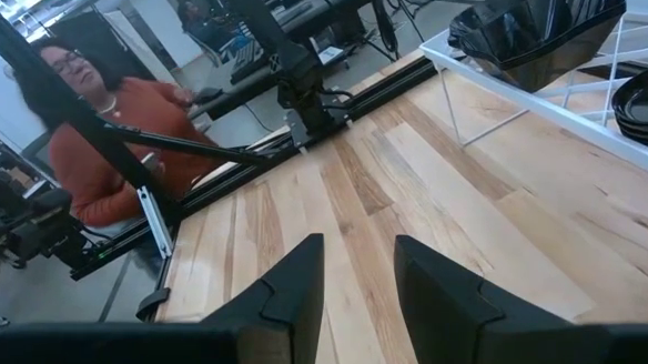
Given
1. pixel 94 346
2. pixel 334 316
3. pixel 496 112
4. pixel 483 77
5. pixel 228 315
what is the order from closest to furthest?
pixel 94 346
pixel 228 315
pixel 483 77
pixel 334 316
pixel 496 112

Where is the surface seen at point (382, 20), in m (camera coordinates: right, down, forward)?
(0.258, -0.715, 1.597)

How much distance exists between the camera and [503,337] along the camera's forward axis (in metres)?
0.05

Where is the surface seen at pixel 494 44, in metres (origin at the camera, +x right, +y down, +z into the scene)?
(0.143, -0.115, 0.301)

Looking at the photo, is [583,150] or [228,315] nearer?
[228,315]

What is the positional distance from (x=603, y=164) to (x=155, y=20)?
4.27 meters

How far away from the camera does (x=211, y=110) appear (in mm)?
1201

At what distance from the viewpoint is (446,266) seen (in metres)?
0.08

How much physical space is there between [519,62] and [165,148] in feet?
2.09

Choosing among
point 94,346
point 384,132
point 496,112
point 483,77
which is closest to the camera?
point 94,346

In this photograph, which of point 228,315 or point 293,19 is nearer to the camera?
point 228,315

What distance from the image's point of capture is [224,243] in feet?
2.01

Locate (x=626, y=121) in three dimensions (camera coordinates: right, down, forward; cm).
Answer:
(15.8, -3.2, 18.5)

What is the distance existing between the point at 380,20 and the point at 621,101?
5.118ft

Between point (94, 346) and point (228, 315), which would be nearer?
point (94, 346)

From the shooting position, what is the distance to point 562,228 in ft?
1.08

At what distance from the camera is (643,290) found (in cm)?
26.4

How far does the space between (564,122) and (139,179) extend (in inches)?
27.57

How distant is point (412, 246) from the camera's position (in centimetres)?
9.5

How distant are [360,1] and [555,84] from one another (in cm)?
110.9

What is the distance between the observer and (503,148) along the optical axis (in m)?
0.45

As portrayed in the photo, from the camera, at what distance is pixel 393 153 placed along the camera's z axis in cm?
56.5

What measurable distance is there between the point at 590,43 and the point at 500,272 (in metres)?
0.20
